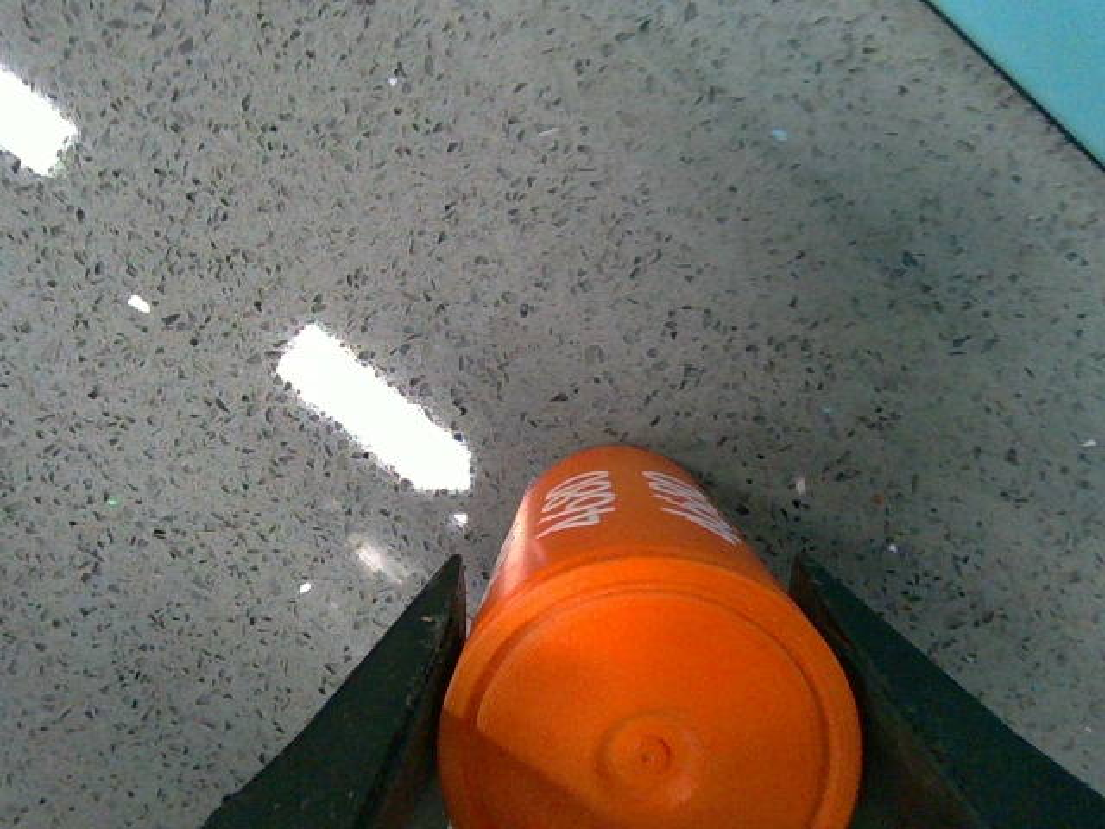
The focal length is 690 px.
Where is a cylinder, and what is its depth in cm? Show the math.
Position in the image: (643, 683)
Edges: (470, 637), (819, 637)
Size in pixels = 819 - 470 = 349 px
True size: about 3.6 cm
Depth = focal length * true size / size in pixels = 690 * 3.6 / 349 = 7.1 cm
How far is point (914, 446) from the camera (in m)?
0.147
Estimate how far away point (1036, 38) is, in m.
0.121
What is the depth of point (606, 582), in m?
0.069
